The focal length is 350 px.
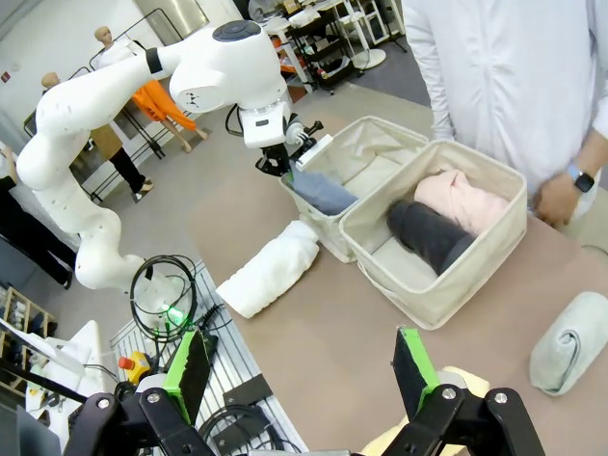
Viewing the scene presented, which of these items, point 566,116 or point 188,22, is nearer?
point 566,116

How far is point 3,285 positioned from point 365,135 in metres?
5.229

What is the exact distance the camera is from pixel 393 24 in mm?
3388

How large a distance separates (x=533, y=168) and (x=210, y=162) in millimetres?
3083

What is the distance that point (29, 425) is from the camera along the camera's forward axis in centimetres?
73.9

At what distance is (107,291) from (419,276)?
294.1 centimetres

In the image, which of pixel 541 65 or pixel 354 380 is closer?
pixel 541 65

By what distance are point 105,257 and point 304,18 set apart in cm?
277.3

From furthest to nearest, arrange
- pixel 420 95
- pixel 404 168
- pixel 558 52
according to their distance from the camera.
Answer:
pixel 420 95, pixel 404 168, pixel 558 52

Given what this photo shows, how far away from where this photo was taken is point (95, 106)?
50.1 centimetres

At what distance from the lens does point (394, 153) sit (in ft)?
2.719

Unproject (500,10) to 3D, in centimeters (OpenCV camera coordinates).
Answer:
(29.8, -33.3, 39.8)

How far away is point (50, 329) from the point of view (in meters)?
2.853

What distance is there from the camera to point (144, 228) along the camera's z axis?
10.099 feet

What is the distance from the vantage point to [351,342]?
605 millimetres

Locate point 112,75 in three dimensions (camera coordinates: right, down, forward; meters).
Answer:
(-0.330, -0.264, 0.500)

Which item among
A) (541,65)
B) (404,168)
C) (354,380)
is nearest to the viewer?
(541,65)

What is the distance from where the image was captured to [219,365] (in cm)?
86.9

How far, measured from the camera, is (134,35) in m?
3.422

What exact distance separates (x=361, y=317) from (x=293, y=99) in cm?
306.1

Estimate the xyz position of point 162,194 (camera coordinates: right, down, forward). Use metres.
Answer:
(-1.441, -0.347, 3.354)

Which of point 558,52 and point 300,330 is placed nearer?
point 558,52

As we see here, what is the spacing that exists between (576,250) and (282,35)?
117.46 inches
